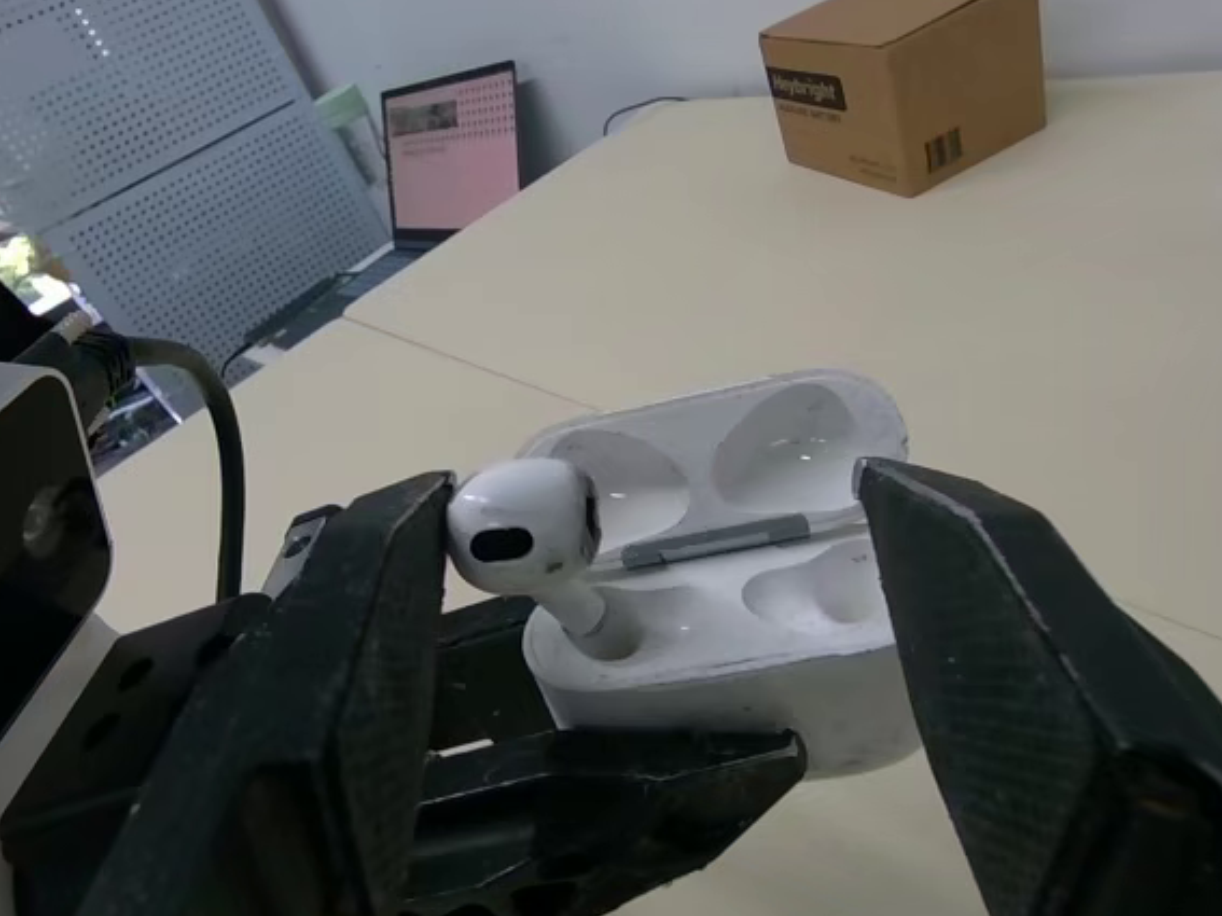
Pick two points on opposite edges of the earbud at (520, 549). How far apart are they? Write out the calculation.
Real span ≈ 1.7 cm
Edge pixels: (450, 554), (597, 545)
Span in pixels = sqrt((597 - 450)^2 + (554 - 545)^2) = 147 px
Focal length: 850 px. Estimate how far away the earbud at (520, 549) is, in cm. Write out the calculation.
Distance from the camera = focal length * real span / span in pixels = 850 * 1.7 / 147 = 9.8 cm
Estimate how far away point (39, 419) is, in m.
0.113
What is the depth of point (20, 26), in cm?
112.4
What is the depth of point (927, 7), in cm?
48.1
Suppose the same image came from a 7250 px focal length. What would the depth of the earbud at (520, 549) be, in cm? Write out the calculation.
Distance from the camera = focal length * real span / span in pixels = 7250 * 1.7 / 147 = 83.8 cm
